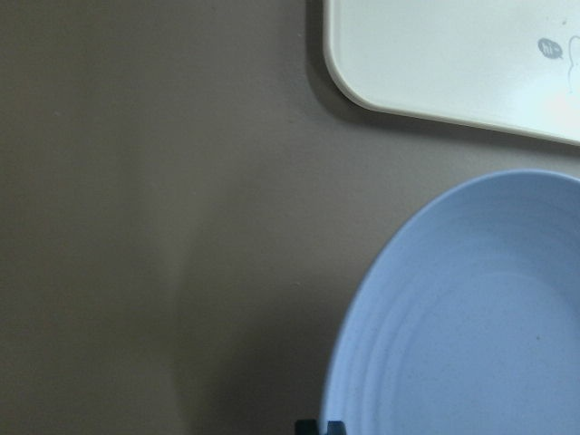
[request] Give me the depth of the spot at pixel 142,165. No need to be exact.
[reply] Roughly 19 centimetres
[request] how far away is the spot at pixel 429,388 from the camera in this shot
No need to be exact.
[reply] Roughly 18 centimetres
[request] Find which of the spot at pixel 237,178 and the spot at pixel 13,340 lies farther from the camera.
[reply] The spot at pixel 237,178
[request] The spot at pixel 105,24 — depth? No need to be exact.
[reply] Roughly 19 centimetres
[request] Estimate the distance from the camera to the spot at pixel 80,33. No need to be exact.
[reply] Roughly 19 centimetres
